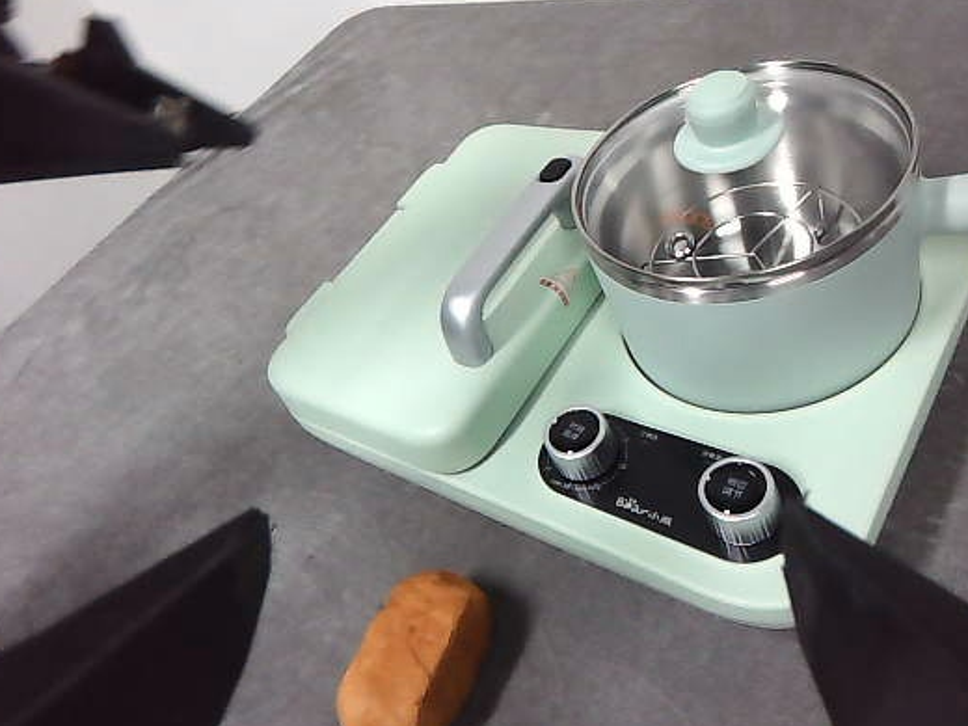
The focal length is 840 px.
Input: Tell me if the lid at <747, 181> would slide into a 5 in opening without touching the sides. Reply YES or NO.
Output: YES.
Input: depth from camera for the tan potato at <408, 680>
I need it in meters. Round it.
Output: 0.39 m.
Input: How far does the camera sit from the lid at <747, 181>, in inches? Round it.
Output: 15 in.
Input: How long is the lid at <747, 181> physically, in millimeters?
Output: 152 mm.
